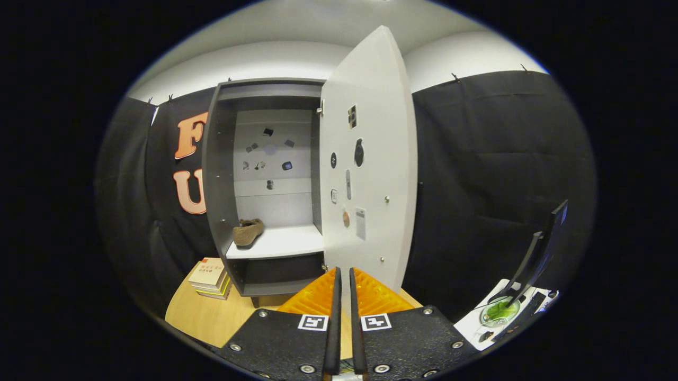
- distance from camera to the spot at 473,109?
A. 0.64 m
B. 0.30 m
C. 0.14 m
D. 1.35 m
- A
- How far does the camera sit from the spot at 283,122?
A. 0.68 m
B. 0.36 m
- A
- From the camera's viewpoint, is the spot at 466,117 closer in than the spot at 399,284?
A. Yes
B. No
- B
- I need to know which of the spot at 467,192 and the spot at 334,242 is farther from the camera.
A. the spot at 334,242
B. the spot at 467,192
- B
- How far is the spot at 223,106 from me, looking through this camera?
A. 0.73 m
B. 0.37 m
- B
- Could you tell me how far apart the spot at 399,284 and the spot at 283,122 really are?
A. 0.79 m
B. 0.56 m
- A
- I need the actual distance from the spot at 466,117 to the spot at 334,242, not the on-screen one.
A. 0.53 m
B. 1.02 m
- B
